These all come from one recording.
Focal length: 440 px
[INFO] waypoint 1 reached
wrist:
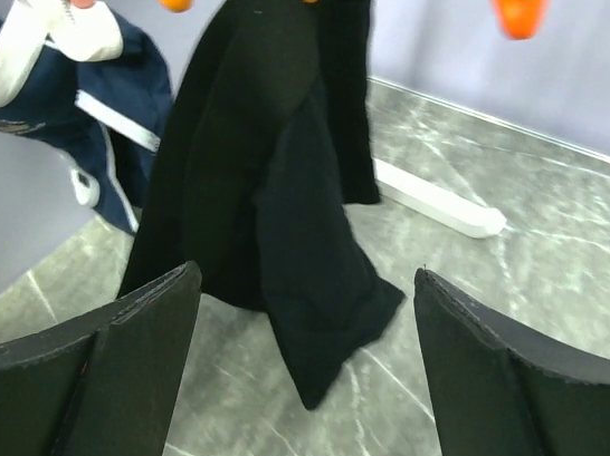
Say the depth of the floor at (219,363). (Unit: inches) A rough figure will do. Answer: 14
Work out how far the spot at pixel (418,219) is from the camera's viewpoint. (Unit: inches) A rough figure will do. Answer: 18
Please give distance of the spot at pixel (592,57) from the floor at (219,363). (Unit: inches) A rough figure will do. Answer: 22
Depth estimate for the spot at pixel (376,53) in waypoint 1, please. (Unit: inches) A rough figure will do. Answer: 26
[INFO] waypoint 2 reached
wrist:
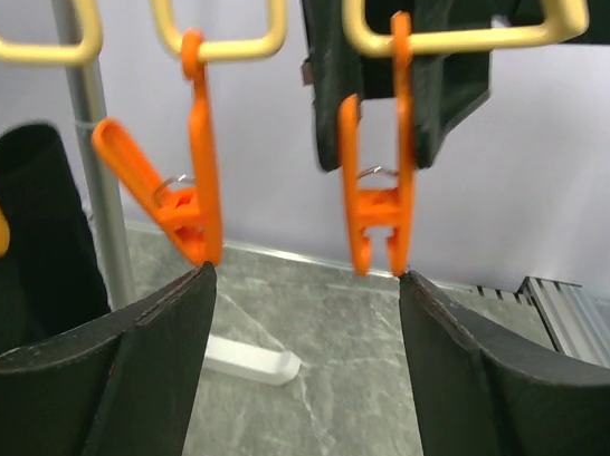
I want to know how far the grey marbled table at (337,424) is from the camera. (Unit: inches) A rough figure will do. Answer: 17
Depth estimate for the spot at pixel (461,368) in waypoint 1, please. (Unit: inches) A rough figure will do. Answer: 4
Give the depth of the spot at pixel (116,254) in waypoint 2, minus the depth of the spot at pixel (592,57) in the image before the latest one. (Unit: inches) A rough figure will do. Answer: -5
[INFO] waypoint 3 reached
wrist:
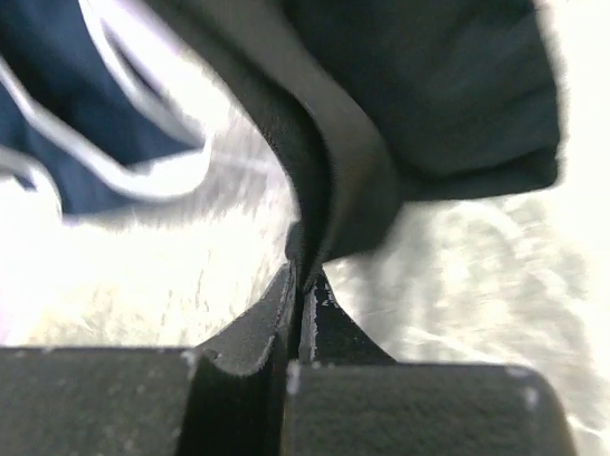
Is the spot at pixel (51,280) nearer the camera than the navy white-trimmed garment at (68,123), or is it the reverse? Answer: navy white-trimmed garment at (68,123)
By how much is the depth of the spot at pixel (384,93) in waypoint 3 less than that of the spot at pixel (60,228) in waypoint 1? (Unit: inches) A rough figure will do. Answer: 10
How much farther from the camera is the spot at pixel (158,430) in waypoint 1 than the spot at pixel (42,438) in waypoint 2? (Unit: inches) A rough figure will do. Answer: 2
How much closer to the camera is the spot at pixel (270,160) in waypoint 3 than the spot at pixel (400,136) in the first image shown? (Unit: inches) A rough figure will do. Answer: 10
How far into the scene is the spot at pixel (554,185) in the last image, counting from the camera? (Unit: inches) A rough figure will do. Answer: 9
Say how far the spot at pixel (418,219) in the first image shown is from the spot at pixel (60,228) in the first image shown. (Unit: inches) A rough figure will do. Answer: 14
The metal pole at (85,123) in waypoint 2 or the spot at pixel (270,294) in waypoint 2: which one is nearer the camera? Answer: metal pole at (85,123) in waypoint 2
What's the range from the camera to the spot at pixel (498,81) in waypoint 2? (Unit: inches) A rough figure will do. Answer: 21
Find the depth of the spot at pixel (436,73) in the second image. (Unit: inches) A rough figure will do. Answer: 4
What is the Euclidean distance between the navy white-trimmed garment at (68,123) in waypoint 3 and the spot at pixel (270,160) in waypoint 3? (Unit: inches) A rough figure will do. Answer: 5
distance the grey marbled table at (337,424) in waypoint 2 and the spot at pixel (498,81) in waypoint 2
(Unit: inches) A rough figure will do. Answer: 17
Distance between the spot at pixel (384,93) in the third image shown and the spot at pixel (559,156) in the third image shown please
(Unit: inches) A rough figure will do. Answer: 4
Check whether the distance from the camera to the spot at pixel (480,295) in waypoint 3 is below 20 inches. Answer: Yes.
